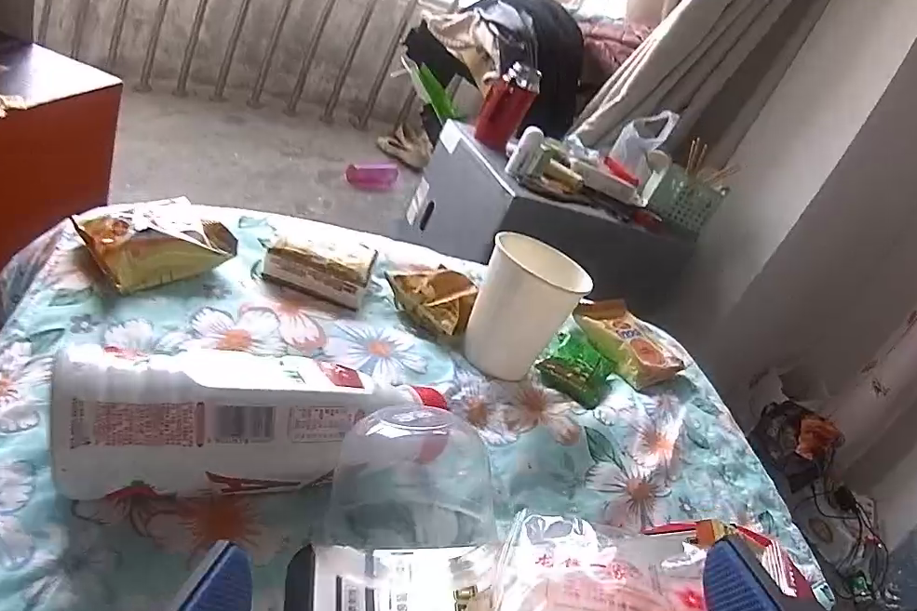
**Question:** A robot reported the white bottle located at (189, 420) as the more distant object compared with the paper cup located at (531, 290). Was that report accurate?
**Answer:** no

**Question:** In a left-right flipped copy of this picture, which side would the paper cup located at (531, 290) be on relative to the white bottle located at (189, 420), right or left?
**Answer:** left

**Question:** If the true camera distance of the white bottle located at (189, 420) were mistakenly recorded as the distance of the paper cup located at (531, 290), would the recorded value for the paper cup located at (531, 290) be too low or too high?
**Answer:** too low

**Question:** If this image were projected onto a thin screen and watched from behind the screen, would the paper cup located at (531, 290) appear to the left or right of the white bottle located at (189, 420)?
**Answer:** left

